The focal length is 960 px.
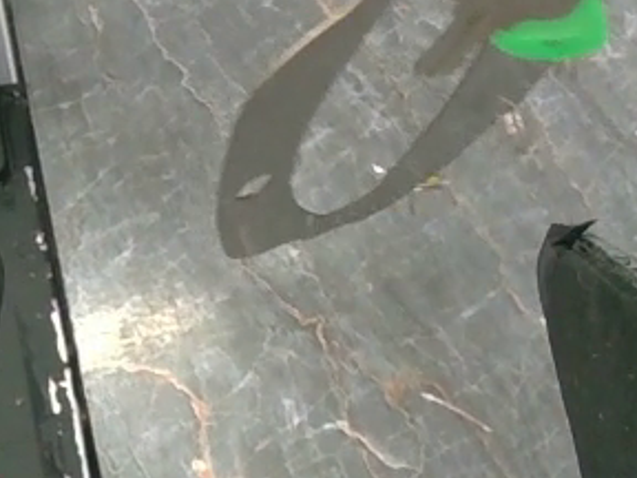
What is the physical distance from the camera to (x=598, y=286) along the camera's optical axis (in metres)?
0.126

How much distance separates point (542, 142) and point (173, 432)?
0.224 metres

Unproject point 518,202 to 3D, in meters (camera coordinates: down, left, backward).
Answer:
(-0.018, -0.096, -0.466)

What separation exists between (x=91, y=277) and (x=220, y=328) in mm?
66

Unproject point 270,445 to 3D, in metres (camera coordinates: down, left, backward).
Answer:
(0.090, 0.021, -0.433)

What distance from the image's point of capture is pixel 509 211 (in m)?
0.465

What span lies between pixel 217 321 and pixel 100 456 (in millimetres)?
78

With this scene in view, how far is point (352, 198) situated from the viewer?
458 mm

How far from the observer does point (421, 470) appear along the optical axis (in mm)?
431

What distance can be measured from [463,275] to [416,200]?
4.2 cm

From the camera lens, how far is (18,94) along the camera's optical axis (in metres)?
0.478

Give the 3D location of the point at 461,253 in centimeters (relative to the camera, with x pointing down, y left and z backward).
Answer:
(0.6, -6.7, -45.9)

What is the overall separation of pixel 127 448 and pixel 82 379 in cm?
3.7

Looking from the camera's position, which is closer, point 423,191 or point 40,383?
point 40,383

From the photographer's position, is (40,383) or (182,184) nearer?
(40,383)

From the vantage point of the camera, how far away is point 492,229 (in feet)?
1.516

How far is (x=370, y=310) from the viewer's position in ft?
1.477

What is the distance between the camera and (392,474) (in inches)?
16.96

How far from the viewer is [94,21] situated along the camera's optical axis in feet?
1.609

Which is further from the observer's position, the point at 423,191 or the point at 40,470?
the point at 423,191

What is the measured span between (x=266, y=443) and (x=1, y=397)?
122 mm
